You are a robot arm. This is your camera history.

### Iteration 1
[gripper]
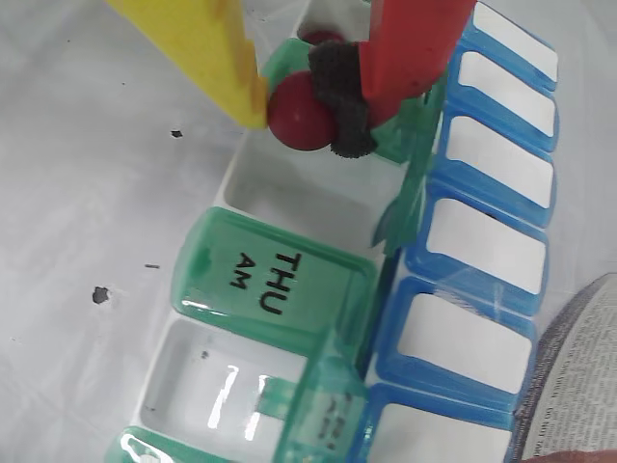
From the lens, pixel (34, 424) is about 101mm away.
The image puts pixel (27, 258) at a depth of 112mm.

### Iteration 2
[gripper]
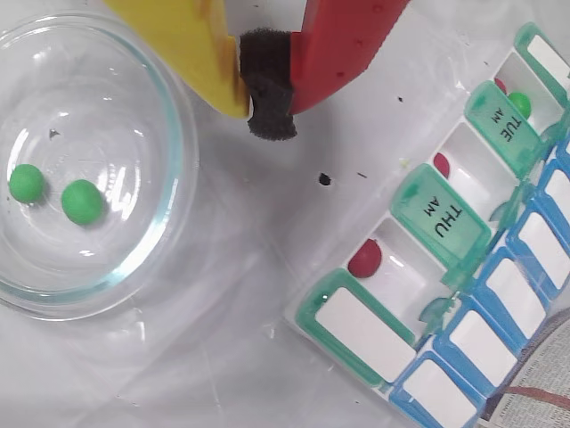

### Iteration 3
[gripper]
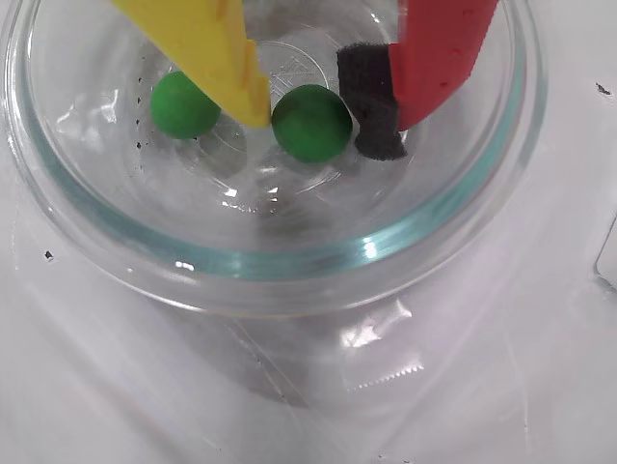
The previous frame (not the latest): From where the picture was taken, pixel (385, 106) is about 190mm away.
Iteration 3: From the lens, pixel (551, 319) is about 115mm away.
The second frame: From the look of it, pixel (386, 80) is 192mm from the camera.
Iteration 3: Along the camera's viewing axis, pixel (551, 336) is 114mm out.
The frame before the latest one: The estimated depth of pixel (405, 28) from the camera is 196mm.
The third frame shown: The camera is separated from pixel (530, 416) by 113mm.
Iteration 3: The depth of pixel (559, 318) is 114mm.
